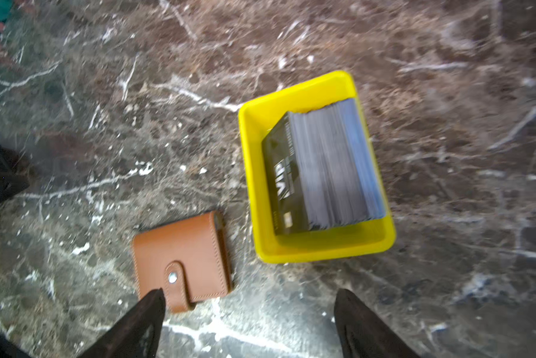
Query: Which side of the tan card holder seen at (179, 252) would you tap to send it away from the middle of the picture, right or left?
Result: right
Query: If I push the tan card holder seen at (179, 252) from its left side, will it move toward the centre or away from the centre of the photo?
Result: toward the centre
